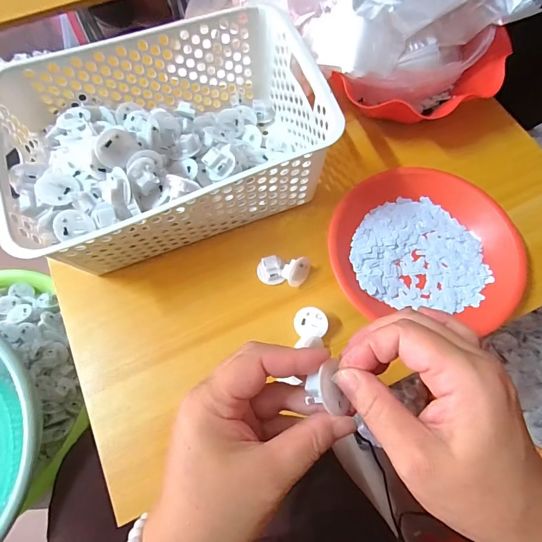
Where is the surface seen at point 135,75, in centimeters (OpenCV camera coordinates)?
(-14.8, -21.4, 39.8)

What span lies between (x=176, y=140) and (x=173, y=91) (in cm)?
10.7

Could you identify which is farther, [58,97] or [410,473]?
[58,97]

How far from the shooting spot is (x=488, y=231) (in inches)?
15.59

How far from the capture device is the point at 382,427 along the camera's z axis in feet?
0.61

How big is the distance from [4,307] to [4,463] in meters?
0.24

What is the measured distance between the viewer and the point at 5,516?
36.0 centimetres

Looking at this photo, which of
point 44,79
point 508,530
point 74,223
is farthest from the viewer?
point 44,79

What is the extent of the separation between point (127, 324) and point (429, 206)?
358 mm

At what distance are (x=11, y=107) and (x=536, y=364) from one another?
29.34 inches

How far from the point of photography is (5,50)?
1.22 metres

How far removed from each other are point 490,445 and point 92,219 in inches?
12.28

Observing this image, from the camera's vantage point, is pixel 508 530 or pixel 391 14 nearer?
pixel 508 530

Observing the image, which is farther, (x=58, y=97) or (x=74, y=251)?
(x=58, y=97)

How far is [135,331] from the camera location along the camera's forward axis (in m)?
0.38

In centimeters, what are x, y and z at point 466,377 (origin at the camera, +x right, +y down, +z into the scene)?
(9.2, 5.0, 17.3)

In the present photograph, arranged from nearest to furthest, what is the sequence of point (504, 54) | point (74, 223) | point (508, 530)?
point (508, 530)
point (74, 223)
point (504, 54)

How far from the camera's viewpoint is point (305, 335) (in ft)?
1.18

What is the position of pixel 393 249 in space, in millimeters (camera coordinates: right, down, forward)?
(134, -24, 399)

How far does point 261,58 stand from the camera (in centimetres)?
43.7

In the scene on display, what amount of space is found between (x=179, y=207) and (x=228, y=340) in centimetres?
14.7

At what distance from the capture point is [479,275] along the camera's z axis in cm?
38.8

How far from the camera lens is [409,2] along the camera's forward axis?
0.37m
